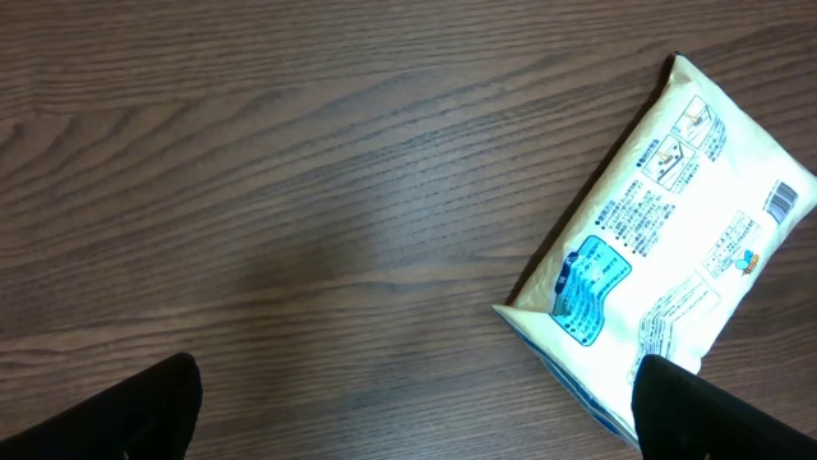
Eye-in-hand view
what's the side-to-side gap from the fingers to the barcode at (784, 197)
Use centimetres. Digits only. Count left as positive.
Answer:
-23.3
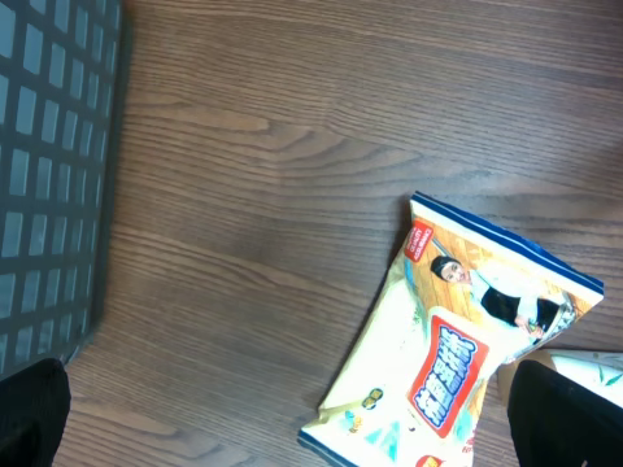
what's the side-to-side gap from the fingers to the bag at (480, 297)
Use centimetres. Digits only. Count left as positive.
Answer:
-13.4
